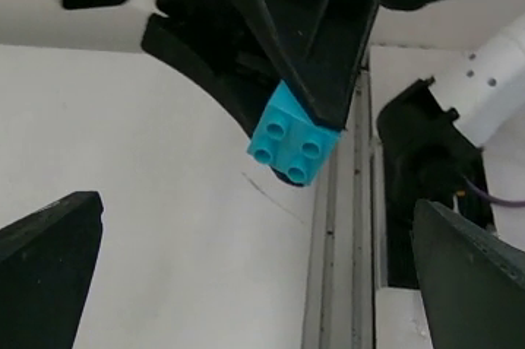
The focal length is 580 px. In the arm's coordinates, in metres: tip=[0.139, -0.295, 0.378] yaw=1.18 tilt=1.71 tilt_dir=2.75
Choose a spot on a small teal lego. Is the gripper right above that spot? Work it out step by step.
Small teal lego: at (291, 143)
Spot straight below the gripper: below the image
Error right in the image ≈ 0.010 m
Error up in the image ≈ 0.075 m
Image right, in the arm's axes = (cos(yaw), sin(yaw)) = (cos(1.18), sin(1.18)) = (0.381, 0.925)
Image up, in the arm's axes = (-sin(yaw), cos(yaw)) = (-0.925, 0.381)
Move = error right × image right + error up × image up = 0.010 × (0.381, 0.925) + 0.075 × (-0.925, 0.381) = (-0.066, 0.038) m
Goal = tip + move = (0.139, -0.295) + (-0.066, 0.038) = (0.073, -0.257) m
Distance to move = √((-0.066)² + 0.038²) = 0.076 m
Lined up (within 0.02 m)? 0.076 ≥ 0.02, so no
